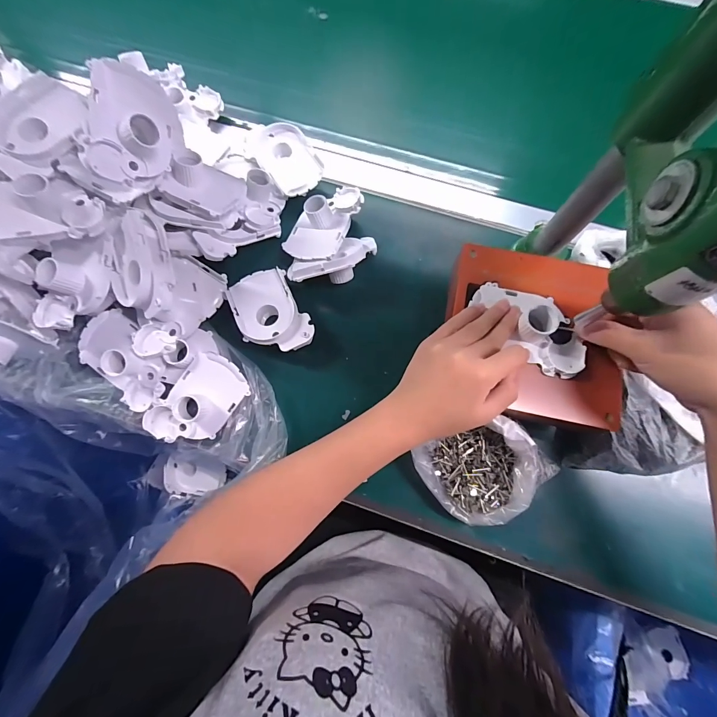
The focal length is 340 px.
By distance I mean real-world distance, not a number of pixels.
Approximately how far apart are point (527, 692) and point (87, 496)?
702 mm

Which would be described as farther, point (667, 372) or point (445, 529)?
point (445, 529)

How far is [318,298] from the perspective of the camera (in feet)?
1.244

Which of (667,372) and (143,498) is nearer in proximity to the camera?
(667,372)

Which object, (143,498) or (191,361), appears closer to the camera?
(191,361)

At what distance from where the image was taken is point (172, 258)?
351 mm

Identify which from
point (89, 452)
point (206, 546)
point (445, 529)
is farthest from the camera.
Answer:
point (89, 452)

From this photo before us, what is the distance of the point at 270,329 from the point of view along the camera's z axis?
1.174 feet

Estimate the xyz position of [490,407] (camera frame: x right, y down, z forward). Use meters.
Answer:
(0.105, 0.039, 0.273)

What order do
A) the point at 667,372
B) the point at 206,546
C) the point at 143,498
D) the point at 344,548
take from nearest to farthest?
the point at 667,372, the point at 206,546, the point at 344,548, the point at 143,498

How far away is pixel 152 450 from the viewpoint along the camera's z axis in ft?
1.684

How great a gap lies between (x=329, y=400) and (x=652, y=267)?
284mm

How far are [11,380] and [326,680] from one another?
0.424 metres

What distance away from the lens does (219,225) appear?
352 millimetres

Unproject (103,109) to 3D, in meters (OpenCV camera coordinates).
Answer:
(-0.216, -0.211, 0.289)

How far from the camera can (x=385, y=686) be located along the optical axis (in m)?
0.213

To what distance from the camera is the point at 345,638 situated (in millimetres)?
230

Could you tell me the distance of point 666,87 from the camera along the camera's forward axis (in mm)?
194

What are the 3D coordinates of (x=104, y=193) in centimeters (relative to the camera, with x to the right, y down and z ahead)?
(-23.4, -15.2, 31.3)

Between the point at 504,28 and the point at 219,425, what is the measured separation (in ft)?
2.511

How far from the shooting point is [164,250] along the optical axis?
13.44 inches

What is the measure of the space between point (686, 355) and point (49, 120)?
0.544 meters

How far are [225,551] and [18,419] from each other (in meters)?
0.349
